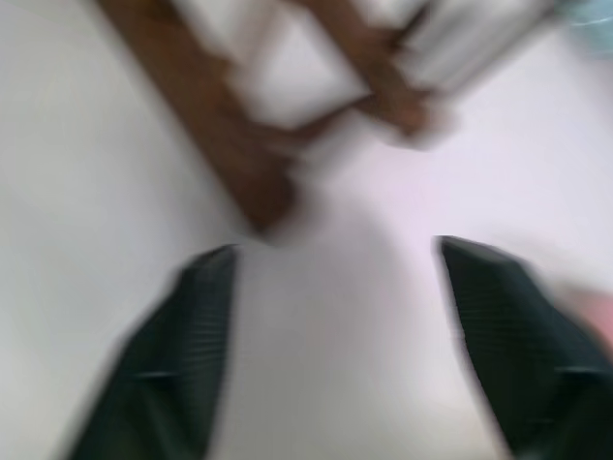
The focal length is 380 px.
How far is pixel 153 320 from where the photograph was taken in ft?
0.221

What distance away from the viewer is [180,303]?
0.070m

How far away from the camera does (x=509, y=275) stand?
2.92 inches

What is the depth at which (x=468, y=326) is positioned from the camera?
0.085m

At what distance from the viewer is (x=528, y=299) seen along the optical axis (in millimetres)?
68

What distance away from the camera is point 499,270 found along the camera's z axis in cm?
7.6

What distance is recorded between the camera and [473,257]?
85 millimetres
